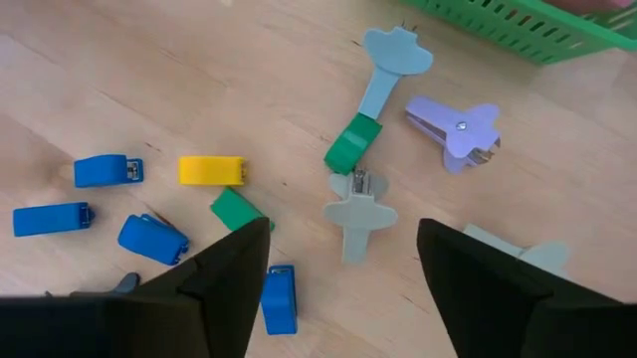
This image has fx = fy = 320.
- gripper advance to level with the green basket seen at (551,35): 80 mm
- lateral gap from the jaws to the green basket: right by 107 mm
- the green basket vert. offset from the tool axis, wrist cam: up by 67 mm
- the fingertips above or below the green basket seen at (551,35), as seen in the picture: below
